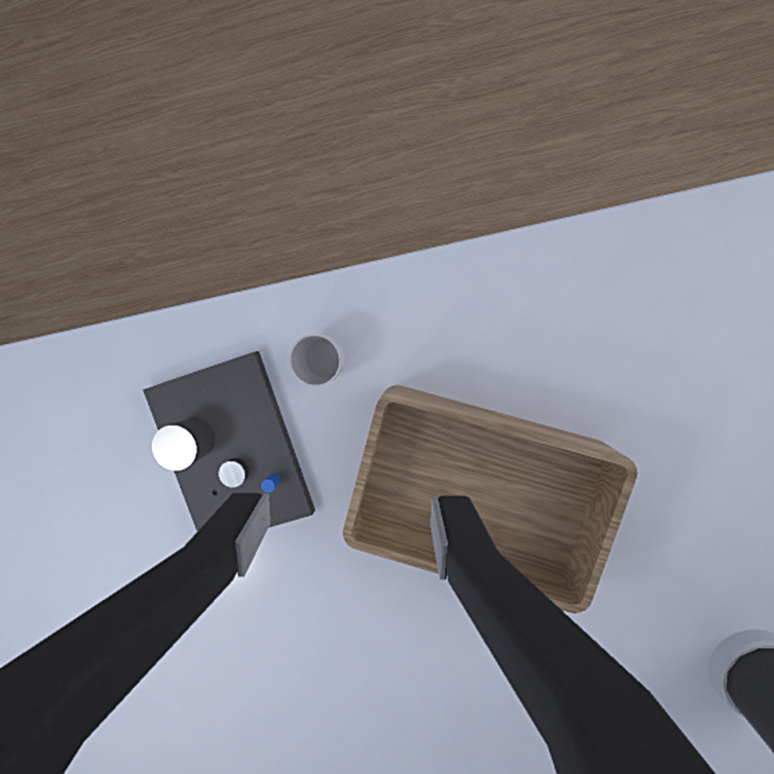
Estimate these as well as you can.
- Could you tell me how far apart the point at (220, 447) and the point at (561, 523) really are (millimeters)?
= 369
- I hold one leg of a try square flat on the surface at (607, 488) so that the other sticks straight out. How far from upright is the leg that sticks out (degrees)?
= 90
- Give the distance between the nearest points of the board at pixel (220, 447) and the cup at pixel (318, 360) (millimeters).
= 42
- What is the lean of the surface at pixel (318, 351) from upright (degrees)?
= 89
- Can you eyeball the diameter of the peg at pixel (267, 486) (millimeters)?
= 14
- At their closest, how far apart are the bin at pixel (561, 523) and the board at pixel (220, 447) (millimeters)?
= 42
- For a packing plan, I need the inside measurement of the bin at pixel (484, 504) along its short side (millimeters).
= 140
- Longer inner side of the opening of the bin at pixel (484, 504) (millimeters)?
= 225
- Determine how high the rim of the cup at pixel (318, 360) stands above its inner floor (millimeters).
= 41
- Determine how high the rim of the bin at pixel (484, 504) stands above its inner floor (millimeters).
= 53
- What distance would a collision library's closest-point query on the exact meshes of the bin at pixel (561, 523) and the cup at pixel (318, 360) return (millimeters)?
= 46
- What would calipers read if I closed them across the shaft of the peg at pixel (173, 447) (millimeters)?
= 45
